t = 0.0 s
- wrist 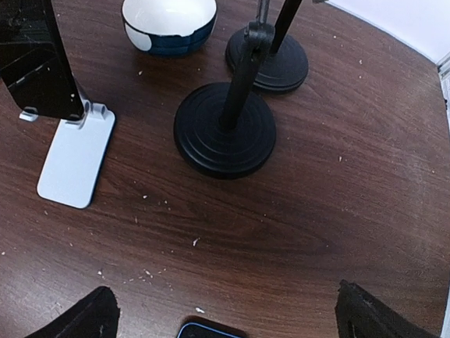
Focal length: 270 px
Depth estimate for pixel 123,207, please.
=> 9.8 inches
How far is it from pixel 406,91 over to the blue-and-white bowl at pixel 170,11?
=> 15.6 inches
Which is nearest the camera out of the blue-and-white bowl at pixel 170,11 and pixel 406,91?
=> The blue-and-white bowl at pixel 170,11
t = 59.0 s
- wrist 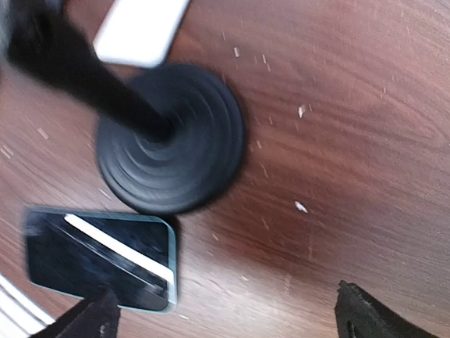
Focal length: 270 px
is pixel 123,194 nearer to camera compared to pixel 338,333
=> No
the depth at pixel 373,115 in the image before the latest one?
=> 13.2 inches
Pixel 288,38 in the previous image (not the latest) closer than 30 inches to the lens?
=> Yes
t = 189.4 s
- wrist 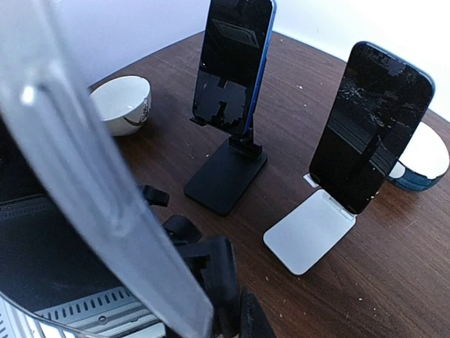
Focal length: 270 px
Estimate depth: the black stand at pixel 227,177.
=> 14.0 inches
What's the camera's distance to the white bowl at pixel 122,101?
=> 17.7 inches
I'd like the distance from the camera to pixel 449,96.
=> 15.9 inches
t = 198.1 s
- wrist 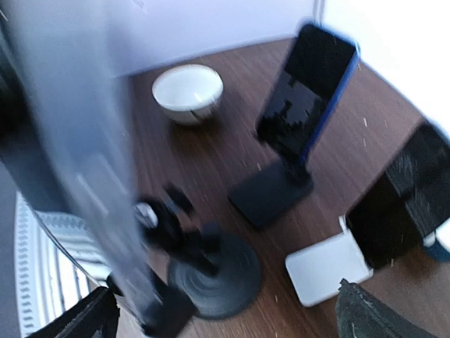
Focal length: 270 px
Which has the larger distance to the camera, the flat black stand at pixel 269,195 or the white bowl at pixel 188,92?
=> The white bowl
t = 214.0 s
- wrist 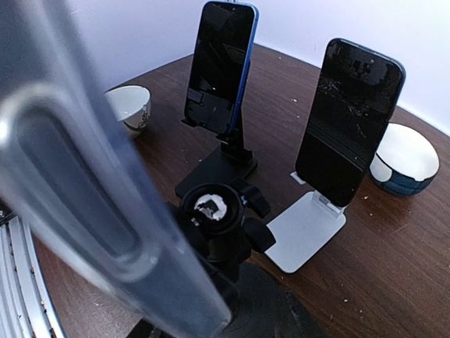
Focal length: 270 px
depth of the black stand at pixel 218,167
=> 15.1 inches
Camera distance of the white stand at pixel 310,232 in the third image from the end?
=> 11.7 inches
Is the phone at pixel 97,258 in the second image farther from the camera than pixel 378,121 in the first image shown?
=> No
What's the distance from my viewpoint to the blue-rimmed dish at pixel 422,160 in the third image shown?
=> 12.0 inches
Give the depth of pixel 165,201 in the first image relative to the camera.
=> 10.1 inches
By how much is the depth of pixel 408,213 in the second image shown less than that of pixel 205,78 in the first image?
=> 5.3 inches
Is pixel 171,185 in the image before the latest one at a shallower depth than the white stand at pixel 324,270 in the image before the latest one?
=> No
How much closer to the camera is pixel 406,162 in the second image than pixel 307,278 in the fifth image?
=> 3.7 inches
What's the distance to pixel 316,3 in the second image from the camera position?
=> 7.5 inches
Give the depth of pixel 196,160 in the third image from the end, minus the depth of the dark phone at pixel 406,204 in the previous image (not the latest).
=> 7.8 inches
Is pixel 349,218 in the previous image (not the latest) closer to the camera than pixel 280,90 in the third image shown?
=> Yes
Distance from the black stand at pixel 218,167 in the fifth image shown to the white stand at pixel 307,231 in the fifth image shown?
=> 6.1 inches
